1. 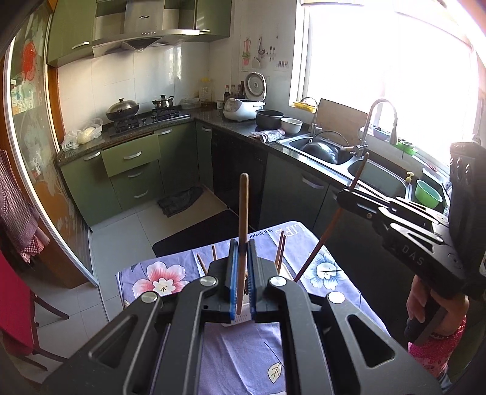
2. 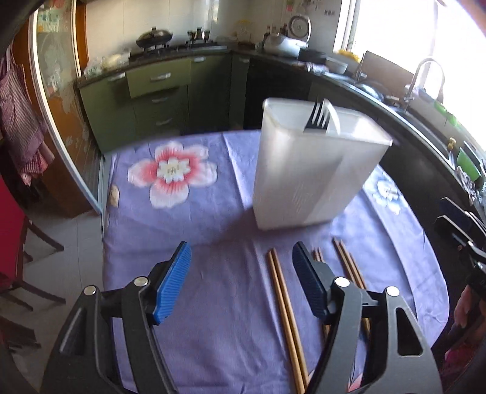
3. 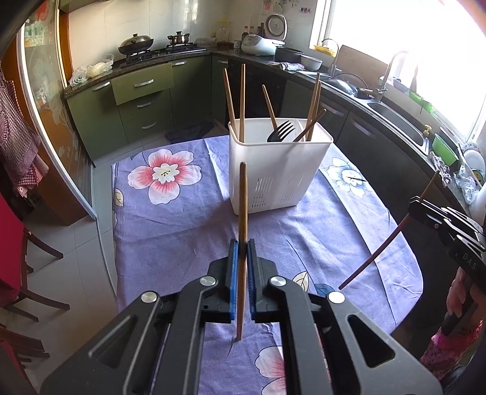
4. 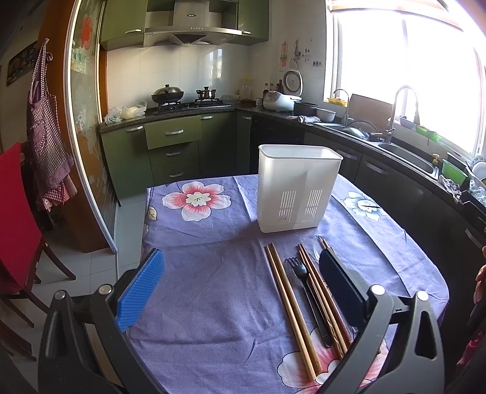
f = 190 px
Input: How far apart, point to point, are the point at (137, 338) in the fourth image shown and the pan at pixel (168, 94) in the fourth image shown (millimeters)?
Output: around 1750 millimetres
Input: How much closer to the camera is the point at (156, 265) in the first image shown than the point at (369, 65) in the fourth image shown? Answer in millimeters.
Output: 473 millimetres
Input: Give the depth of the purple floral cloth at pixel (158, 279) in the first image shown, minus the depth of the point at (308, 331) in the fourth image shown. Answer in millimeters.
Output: 252 millimetres
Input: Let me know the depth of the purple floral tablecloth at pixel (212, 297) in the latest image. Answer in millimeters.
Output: around 238 millimetres
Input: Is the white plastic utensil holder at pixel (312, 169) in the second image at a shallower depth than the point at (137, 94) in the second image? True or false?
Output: true
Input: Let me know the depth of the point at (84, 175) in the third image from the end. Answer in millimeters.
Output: around 885 millimetres
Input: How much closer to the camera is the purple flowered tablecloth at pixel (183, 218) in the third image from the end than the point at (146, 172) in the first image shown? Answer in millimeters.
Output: 1232 millimetres
